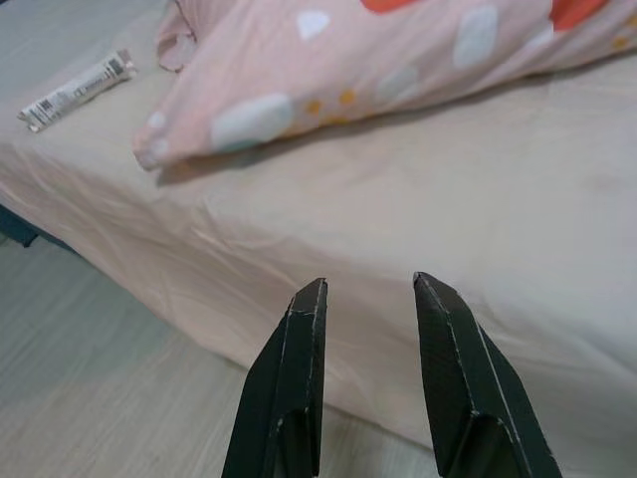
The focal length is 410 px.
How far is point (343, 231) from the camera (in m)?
0.306
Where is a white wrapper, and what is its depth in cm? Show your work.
Pixel: (115, 69)
Edges: (26, 121), (130, 59)
Span in pixels = sqrt((130 - 26)**2 + (121 - 59)**2) = 121 px
Actual span ~ 13.8 cm
Depth = focal length * actual span / span in pixels = 410 * 13.8 / 121 = 46.8 cm
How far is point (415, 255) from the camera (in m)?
0.283
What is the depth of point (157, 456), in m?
0.581
